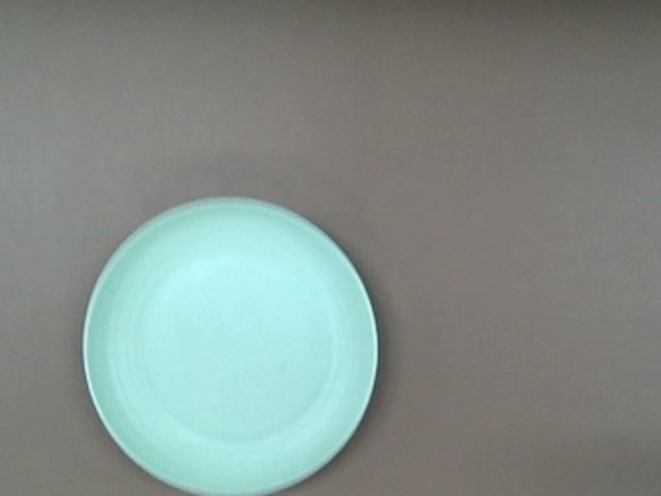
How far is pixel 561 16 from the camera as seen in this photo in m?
0.603

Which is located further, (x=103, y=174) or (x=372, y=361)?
(x=103, y=174)

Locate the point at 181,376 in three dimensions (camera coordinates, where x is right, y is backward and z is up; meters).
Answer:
(-0.117, -0.595, -0.102)

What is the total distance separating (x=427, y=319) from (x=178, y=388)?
0.204m

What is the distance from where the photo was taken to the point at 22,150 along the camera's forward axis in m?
0.618

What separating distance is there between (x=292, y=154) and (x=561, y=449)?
313 mm

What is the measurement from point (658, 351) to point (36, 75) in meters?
0.539

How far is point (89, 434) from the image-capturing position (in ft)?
1.979

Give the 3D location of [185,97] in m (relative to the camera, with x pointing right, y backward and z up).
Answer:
(-0.115, -0.614, 0.119)

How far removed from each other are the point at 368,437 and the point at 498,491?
0.109 m

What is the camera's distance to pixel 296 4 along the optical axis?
0.613 m

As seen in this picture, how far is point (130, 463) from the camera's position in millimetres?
600

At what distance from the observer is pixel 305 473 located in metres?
0.574

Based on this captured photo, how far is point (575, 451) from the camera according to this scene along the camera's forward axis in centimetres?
58.3

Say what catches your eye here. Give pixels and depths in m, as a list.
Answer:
- green plate [231,347]: 0.595 m

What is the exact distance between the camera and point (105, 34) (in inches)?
24.40
